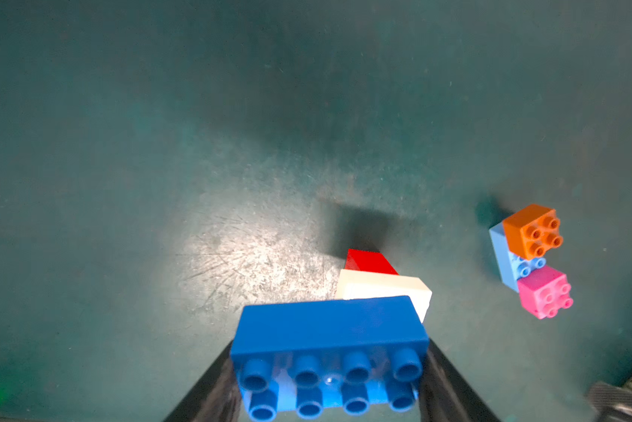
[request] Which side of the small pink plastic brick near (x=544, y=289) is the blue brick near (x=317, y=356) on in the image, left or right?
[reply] Left.
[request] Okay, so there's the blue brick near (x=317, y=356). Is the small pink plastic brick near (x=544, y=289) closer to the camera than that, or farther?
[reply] Farther.
